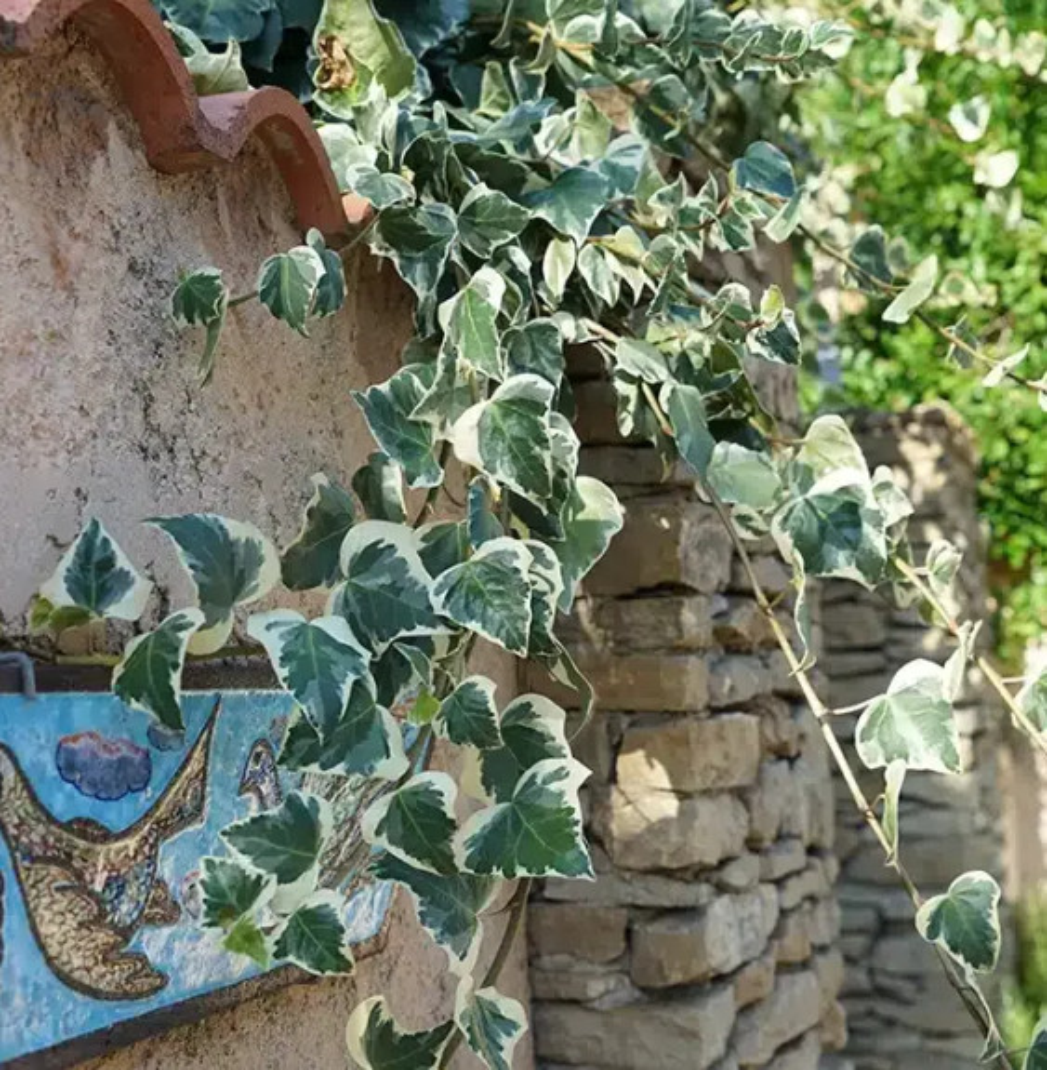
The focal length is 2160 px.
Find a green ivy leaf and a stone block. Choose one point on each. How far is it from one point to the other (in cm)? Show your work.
Green ivy leaf: at (222, 568), depth ≈ 160.2 cm
Stone block: at (670, 829), depth ≈ 218.8 cm
Gap across the image ≈ 46.2 cm
Depth gap = 218.8 - 160.2 = 58.6 cm
Total distance = sqrt(gap across the image^2 + depth gap^2) = sqrt(46.2^2 + 58.6^2) = 74.6 cm
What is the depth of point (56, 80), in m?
1.64
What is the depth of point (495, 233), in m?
1.86
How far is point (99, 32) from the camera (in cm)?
164.0
